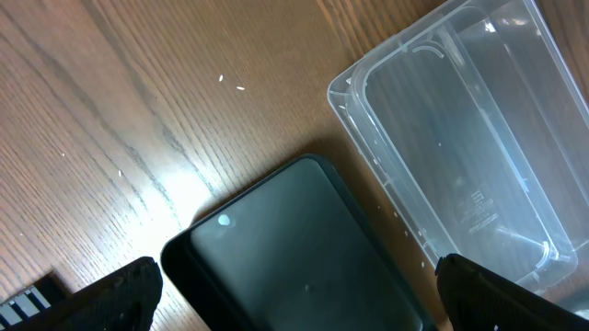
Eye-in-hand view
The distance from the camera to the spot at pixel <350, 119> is 12.1 inches.
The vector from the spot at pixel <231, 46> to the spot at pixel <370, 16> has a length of 5.5 inches.
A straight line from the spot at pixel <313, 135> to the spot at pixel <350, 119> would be 1.6 inches long.
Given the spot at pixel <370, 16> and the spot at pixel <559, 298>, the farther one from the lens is the spot at pixel <559, 298>.
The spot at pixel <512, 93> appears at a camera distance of 12.2 inches.
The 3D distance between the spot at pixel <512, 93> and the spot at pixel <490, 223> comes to 5.6 inches.
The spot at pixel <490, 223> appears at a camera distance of 13.0 inches.
